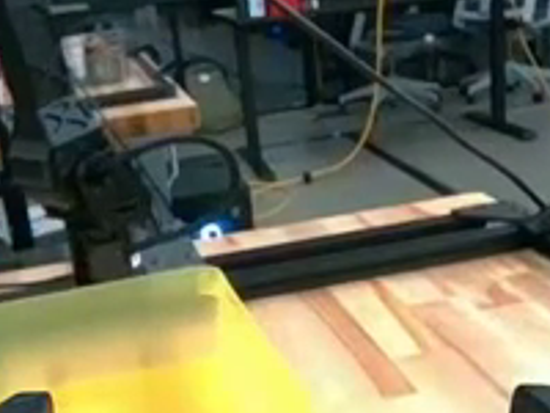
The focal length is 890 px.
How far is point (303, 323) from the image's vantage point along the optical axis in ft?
2.26

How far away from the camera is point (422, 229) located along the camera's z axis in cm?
84.0

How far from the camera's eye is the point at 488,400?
55.2cm

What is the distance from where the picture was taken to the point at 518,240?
80.3 cm

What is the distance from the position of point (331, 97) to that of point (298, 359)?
171.57 inches

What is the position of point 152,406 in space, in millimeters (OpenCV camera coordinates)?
(-82, 132, 586)

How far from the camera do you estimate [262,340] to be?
0.51 meters

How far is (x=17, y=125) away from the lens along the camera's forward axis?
0.67 metres

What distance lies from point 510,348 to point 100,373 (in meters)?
0.28

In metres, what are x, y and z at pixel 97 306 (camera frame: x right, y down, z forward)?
(-0.122, 0.069, 0.610)

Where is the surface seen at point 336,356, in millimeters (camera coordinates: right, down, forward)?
(42, 105, 631)

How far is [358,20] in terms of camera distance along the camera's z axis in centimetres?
455.3

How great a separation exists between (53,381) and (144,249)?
0.514ft

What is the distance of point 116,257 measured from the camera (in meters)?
0.71

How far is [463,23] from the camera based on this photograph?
485.0 cm

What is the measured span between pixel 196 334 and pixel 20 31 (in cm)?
24.9

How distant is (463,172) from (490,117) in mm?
1225

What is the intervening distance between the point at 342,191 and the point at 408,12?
1.39 metres
